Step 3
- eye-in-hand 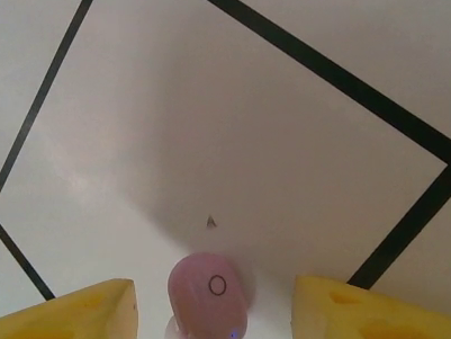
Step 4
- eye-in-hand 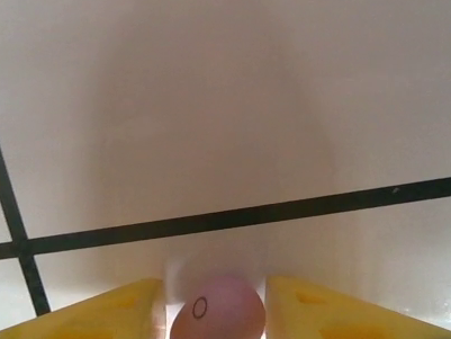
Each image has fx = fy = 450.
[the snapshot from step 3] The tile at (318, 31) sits 4 in from the camera.
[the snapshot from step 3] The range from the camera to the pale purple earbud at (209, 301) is 4 in.
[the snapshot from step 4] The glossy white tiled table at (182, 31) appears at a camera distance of 3 in.
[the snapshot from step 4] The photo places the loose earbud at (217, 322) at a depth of 3 in.
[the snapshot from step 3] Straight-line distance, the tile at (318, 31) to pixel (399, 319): 2 in.
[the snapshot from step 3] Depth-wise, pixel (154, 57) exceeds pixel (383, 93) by 1 in.
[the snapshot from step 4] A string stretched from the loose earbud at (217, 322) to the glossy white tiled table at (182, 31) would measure 2 in.
